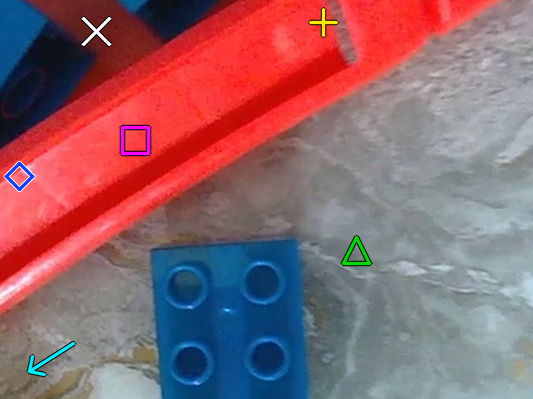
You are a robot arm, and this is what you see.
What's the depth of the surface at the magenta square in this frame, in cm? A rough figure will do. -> 11 cm
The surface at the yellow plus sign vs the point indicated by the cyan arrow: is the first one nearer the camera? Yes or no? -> yes
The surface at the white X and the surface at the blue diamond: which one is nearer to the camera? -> the surface at the blue diamond
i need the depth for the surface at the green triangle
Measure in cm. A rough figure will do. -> 15 cm
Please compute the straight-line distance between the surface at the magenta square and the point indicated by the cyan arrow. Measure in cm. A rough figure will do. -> 8 cm
